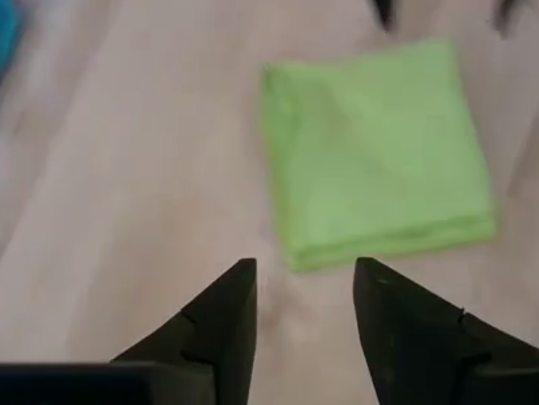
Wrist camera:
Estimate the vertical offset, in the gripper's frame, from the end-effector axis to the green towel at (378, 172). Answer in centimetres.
down: 3.0

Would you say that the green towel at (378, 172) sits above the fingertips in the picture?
yes

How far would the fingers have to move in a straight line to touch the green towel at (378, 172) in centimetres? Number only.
23.7

